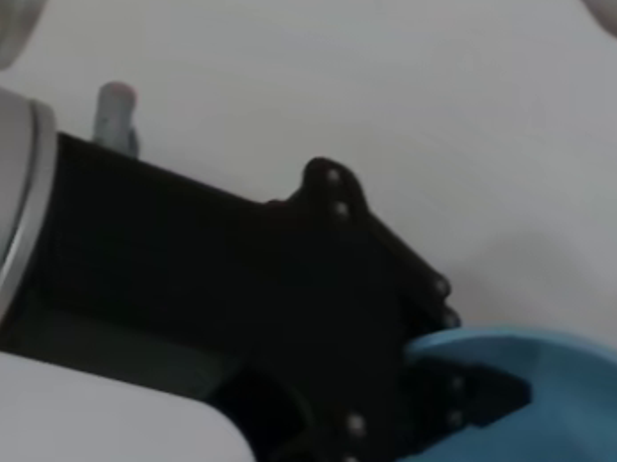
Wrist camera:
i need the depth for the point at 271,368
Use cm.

~26 cm

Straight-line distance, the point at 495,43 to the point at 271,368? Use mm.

~308 mm

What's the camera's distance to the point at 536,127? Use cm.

~49 cm

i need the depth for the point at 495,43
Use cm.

~53 cm

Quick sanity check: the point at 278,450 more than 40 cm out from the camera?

No

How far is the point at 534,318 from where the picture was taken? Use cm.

~43 cm

